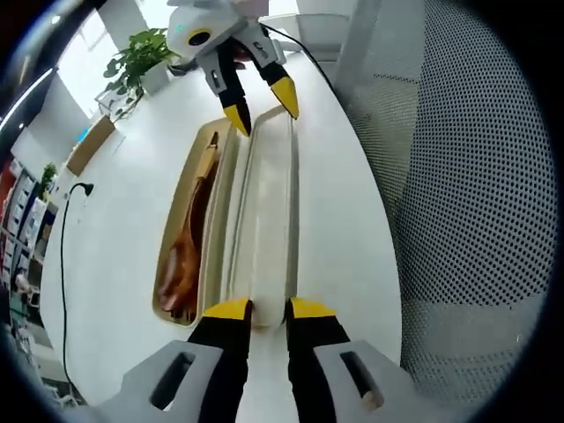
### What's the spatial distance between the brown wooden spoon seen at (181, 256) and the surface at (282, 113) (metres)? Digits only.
0.201

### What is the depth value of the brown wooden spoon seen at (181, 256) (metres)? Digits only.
0.134

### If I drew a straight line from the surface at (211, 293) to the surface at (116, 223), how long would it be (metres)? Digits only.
0.221

